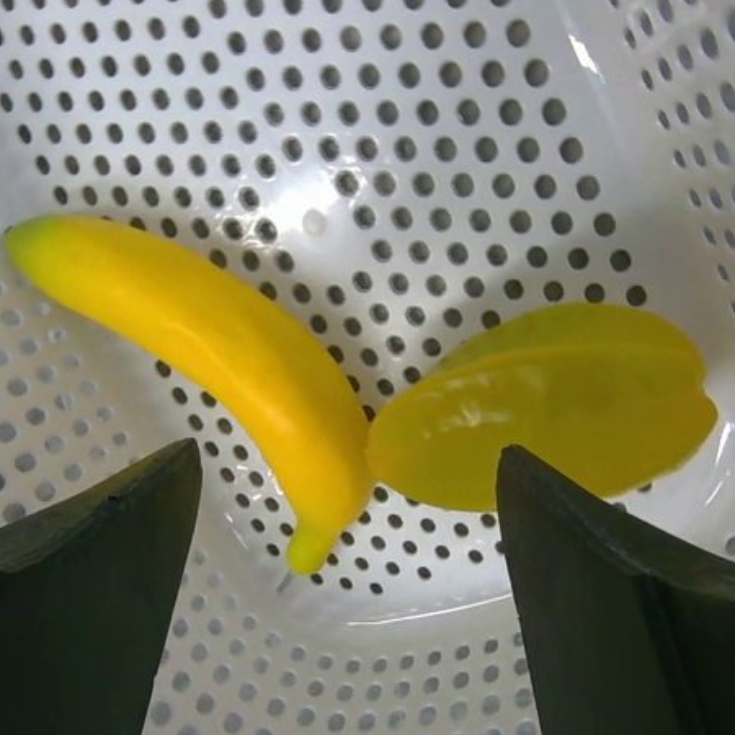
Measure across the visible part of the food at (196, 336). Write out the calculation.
True size ≈ 13.0 cm
Edges: (88, 217), (358, 513)
Apparent size = √((358 - 88)² + (513 - 217)²) = 401 px
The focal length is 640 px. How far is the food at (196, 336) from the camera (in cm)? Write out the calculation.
Distance from the camera = focal length · true size / apparent size = 640 · 13.0 / 401 = 20.7 cm
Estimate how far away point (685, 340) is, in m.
0.171
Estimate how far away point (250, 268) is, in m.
0.223
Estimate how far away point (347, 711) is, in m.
0.233
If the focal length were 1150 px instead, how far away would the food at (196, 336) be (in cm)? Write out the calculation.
Distance from the camera = focal length · true size / apparent size = 1150 · 13.0 / 401 = 37.3 cm
